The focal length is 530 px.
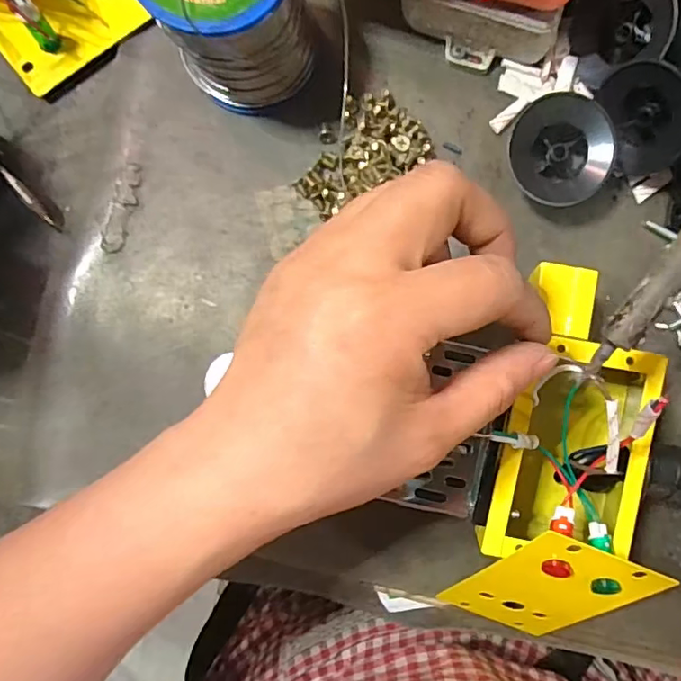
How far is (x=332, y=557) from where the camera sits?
0.256 metres

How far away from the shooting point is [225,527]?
15.3 centimetres

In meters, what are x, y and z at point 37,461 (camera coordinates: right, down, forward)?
(-0.141, 0.061, 0.280)

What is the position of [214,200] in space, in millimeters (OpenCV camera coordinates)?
(-58, -67, 284)

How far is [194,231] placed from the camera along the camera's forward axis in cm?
28.3

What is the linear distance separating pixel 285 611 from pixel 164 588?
0.222 metres

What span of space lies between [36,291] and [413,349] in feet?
0.718

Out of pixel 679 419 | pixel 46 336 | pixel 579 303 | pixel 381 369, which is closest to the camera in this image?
pixel 381 369

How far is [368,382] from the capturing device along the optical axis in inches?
5.46

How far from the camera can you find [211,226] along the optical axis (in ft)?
0.926

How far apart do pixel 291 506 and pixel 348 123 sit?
0.200 meters

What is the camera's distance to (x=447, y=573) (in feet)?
0.820

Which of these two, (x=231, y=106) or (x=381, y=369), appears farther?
(x=231, y=106)

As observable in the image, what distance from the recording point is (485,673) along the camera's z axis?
21.6 centimetres

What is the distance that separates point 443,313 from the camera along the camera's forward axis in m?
0.143

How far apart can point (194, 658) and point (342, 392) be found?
292 mm

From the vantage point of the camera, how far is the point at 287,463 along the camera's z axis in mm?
147

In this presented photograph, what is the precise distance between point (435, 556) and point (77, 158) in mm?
261

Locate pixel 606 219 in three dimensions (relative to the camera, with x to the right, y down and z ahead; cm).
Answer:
(13.8, -6.1, 26.2)

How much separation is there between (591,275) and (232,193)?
0.580 feet

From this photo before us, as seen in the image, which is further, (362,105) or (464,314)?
(362,105)

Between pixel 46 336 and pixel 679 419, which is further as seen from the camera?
pixel 46 336

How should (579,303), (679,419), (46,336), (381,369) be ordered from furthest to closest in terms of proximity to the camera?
(46,336) > (679,419) > (579,303) > (381,369)
